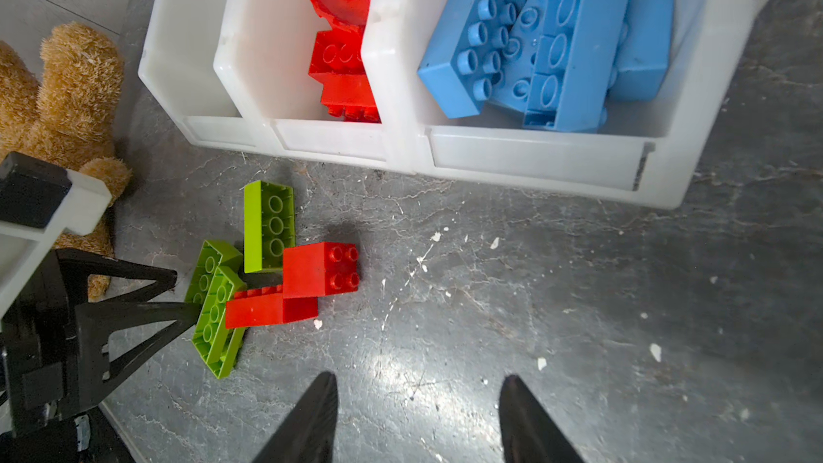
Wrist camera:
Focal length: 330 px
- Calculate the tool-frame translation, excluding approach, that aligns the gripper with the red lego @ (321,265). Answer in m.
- 0.066 m left, 0.035 m down.
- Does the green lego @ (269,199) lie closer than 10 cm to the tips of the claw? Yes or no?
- No.
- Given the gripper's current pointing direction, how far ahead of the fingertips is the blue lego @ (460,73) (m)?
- ~0.089 m.
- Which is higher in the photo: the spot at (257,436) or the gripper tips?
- The gripper tips.
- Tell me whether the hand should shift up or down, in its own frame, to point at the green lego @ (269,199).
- Down.
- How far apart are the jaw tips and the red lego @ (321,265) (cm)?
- ~12.7 cm.
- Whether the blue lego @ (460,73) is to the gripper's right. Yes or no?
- Yes.
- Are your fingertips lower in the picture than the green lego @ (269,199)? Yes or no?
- Yes.
